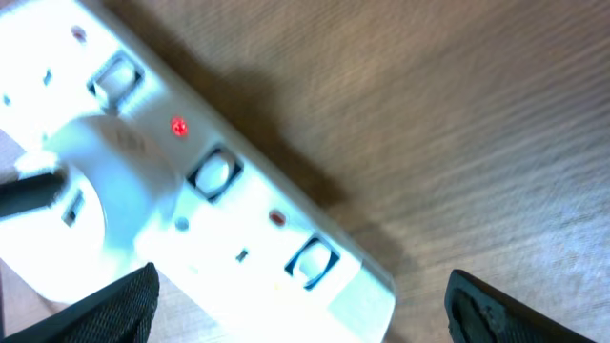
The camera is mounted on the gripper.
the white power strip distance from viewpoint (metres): 0.12
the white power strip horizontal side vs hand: left
